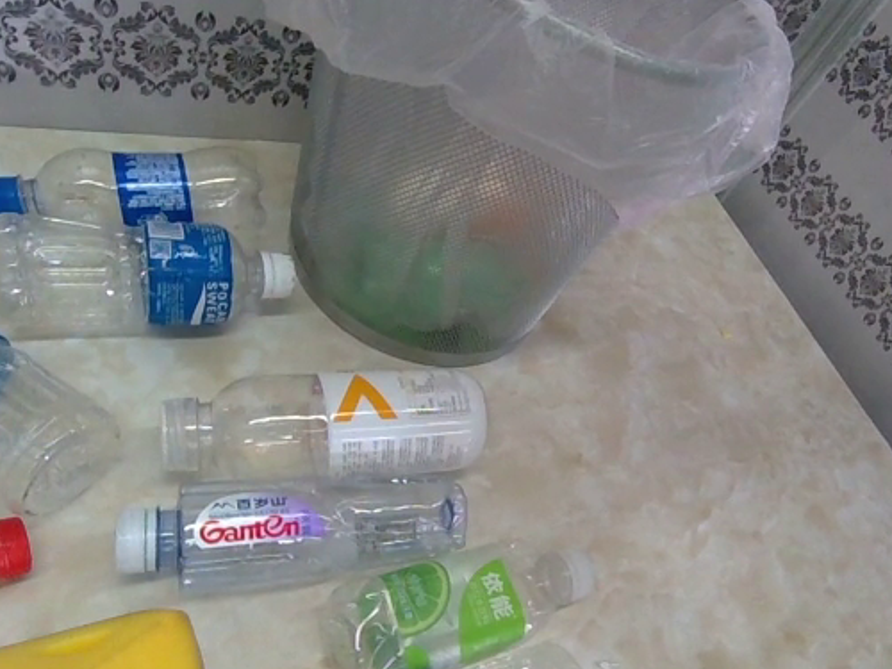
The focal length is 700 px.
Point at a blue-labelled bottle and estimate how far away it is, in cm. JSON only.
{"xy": [74, 280], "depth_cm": 40.0}
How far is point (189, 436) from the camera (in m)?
0.378
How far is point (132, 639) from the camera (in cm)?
8.0
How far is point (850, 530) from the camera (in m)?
0.634
